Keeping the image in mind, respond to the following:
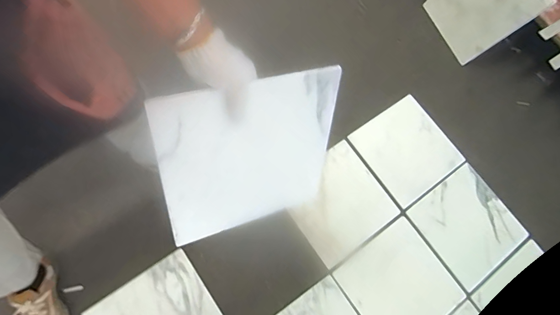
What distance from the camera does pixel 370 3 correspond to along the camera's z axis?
54.73 inches

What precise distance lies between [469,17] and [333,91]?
0.918 meters

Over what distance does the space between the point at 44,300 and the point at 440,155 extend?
123.1cm

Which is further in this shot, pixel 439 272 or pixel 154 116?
pixel 439 272

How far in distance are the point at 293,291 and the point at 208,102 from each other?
2.322 ft

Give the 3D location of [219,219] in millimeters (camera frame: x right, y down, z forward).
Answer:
(-105, 108, 578)

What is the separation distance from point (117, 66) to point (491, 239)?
111.7cm

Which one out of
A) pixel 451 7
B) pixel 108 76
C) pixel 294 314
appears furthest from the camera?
pixel 451 7

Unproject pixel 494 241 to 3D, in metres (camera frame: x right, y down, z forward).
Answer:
(0.664, 0.261, 1.028)

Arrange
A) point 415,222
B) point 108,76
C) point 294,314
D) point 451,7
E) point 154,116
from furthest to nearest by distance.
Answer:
point 451,7, point 415,222, point 294,314, point 108,76, point 154,116

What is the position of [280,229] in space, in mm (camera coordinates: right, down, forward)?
(2, 225, 1031)

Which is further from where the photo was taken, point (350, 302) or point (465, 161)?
point (465, 161)

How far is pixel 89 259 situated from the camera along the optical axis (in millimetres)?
946

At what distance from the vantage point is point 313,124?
586mm

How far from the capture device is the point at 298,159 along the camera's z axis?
24.01 inches

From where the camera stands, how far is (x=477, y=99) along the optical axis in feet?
3.822

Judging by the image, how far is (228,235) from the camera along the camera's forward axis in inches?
40.56

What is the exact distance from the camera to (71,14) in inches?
17.93

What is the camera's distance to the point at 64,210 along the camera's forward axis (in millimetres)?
947

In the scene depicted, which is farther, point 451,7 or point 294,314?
point 451,7

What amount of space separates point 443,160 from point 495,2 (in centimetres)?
54.6

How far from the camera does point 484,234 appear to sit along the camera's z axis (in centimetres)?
103.5

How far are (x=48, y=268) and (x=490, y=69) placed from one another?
1539mm
